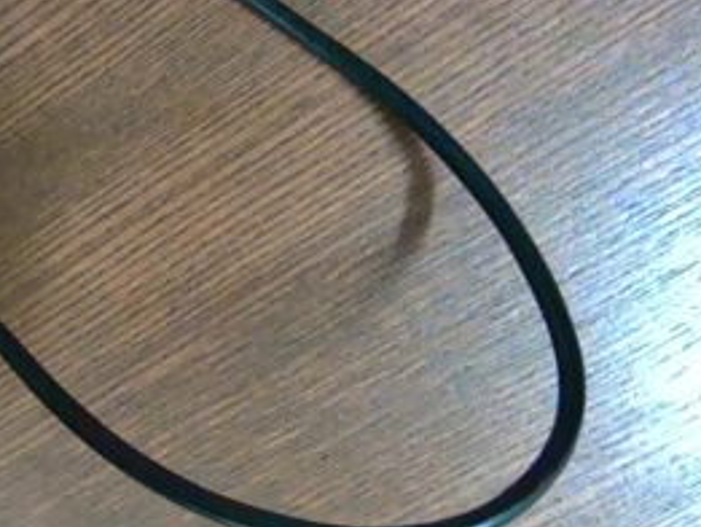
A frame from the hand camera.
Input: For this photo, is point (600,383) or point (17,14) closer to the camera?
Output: point (17,14)
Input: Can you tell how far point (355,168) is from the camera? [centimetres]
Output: about 19.5 cm
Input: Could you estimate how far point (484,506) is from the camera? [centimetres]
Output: about 21.1 cm
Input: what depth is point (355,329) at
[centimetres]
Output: about 20.1 cm
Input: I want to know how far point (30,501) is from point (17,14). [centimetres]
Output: about 11.3 cm
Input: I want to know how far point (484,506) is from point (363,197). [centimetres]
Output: about 7.7 cm
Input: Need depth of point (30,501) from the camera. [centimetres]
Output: about 19.8 cm
